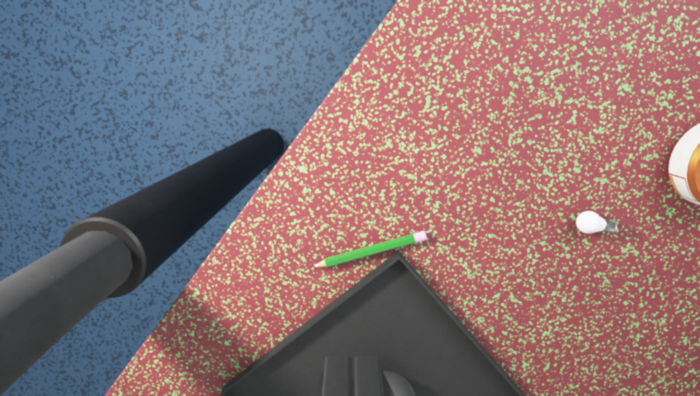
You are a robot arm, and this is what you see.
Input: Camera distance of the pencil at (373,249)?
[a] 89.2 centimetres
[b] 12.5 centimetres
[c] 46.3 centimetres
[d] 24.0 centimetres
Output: c
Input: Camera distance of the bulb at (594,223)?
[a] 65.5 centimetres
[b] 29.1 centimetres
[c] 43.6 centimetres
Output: c
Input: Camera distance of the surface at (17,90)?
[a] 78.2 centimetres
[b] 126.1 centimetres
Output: b
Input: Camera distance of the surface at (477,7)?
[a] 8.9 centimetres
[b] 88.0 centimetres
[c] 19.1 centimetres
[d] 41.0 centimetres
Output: d
